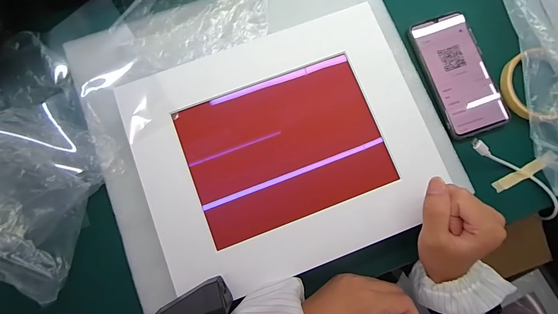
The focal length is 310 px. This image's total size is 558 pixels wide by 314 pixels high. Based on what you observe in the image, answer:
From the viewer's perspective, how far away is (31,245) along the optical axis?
0.32 metres

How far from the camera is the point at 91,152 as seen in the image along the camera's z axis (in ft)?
1.10

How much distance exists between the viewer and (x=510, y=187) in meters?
0.35

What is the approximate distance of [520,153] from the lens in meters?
0.35

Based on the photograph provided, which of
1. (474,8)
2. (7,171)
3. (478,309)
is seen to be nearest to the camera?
(478,309)

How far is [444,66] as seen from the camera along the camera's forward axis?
36.2 centimetres

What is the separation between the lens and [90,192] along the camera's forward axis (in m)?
0.33

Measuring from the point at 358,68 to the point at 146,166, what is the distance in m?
0.25

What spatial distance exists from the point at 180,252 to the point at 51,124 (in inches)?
8.11

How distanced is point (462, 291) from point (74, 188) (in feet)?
1.30

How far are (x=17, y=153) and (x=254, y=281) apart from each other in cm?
28.4

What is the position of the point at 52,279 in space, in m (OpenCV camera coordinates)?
(-0.231, 0.125, 0.316)

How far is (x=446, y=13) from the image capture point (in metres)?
0.38

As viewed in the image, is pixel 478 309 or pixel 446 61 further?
pixel 446 61

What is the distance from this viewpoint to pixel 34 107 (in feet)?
1.17

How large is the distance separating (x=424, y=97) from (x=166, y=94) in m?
0.29

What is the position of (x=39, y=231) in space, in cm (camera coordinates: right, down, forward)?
(-25.0, 7.8, 32.6)

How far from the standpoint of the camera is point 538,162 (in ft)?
1.10

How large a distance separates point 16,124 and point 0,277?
0.526 ft

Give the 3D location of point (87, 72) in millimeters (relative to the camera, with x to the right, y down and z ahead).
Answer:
(-213, -94, 350)

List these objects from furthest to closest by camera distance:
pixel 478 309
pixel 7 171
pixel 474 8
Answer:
pixel 474 8 → pixel 7 171 → pixel 478 309

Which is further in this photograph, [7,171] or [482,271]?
[7,171]
